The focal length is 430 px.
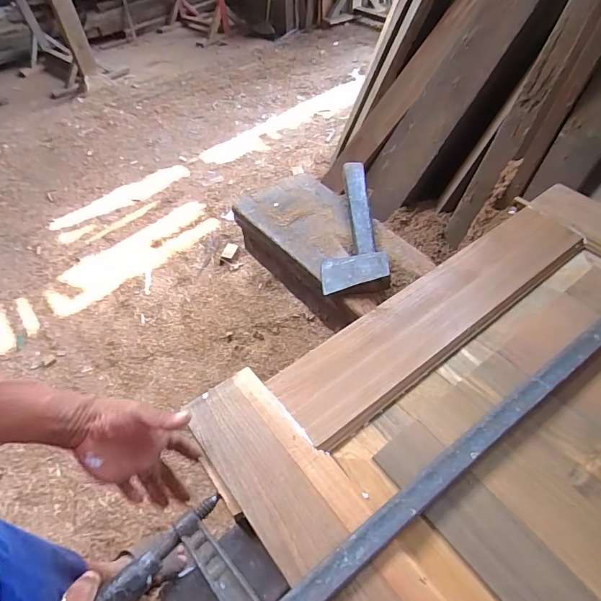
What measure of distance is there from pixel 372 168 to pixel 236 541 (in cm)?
152.4

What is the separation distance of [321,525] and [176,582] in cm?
16.1

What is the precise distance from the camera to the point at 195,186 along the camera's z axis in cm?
217.4

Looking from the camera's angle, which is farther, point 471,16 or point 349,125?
point 349,125

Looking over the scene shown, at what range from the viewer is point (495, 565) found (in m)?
0.42

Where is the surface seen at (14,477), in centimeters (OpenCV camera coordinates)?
(-84.5, 52.3, 127.4)

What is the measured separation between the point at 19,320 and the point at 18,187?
0.93 metres

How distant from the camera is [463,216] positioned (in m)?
1.43

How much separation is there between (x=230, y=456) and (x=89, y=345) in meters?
1.27

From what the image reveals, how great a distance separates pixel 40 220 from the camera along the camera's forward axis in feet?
6.64

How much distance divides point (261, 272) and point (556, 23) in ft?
3.90

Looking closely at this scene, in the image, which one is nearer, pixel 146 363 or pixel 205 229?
pixel 146 363

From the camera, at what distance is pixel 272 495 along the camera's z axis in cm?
47.1

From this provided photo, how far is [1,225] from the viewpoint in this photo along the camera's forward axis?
6.573 feet

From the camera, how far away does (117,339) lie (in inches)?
62.21

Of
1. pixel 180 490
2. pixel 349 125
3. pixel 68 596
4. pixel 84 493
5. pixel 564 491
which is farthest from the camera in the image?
pixel 349 125

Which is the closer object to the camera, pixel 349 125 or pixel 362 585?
pixel 362 585

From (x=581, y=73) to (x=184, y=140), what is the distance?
6.719 feet

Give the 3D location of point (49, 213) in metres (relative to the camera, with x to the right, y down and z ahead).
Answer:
(-1.206, -0.417, 2.068)

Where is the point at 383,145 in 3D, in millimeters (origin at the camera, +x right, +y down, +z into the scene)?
(323, -608, 1685)

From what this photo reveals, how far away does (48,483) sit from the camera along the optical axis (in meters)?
1.25

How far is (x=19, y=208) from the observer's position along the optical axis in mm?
2085

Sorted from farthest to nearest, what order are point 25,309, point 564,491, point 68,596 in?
point 25,309
point 564,491
point 68,596
